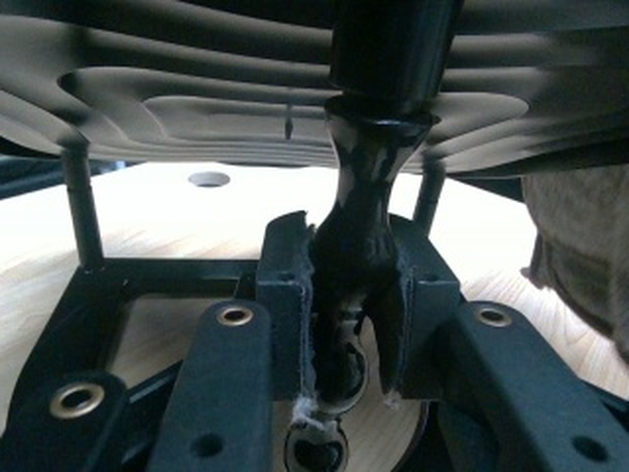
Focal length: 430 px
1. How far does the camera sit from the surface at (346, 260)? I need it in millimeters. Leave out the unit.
82
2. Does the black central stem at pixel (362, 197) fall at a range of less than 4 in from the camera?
Yes
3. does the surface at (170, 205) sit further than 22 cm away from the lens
Yes
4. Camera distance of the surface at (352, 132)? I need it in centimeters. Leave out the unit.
6.9
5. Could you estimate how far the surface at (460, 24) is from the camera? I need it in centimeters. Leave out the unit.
6.3
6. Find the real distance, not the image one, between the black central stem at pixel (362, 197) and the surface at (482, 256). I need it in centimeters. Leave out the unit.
37.0
